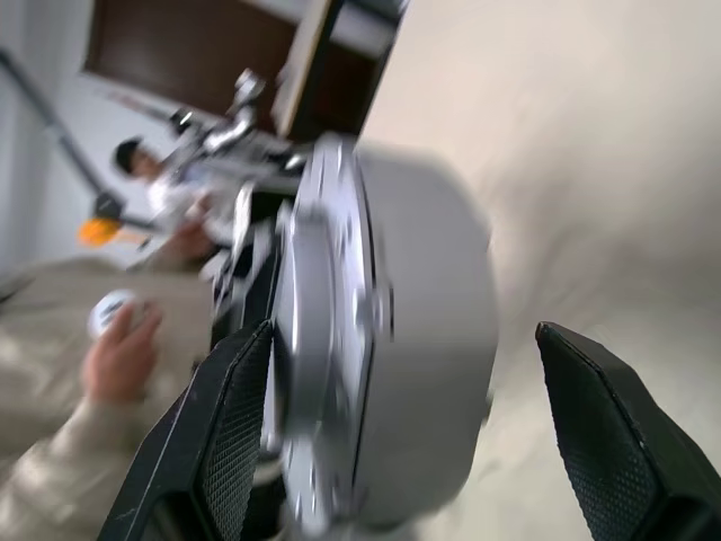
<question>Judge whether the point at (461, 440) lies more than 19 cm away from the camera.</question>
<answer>no</answer>
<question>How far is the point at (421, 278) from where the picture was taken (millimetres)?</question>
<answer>84 mm</answer>
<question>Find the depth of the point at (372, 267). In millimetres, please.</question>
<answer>82 mm</answer>
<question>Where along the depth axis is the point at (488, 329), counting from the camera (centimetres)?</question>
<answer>8.6 cm</answer>
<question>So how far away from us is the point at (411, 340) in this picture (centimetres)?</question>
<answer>7.9 cm</answer>
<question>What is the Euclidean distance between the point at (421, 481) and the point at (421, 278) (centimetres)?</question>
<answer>4.2 cm</answer>
